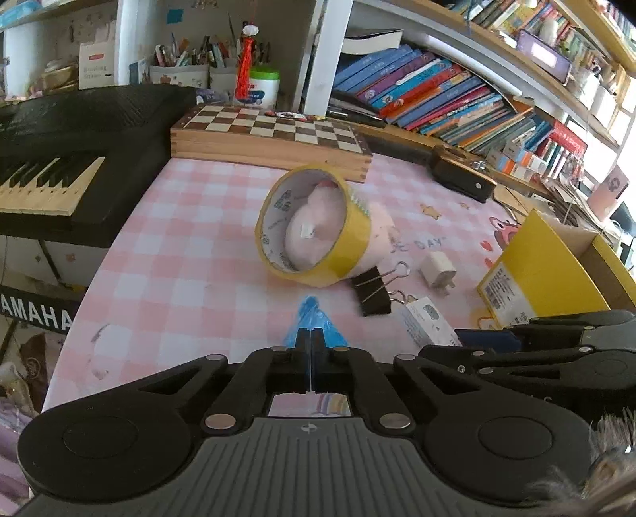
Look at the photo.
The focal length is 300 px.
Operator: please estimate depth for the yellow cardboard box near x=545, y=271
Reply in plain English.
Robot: The camera is 20.9 cm from the yellow cardboard box near x=545, y=271.
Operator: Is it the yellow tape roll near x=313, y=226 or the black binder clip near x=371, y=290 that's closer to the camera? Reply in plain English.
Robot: The yellow tape roll is nearer.
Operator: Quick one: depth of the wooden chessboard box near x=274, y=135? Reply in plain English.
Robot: Looks like 37.0 cm.
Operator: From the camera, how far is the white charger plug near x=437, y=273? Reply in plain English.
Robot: 27.3 cm, roughly.
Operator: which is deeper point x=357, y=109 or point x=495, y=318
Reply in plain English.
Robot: Point x=357, y=109 lies farther out.
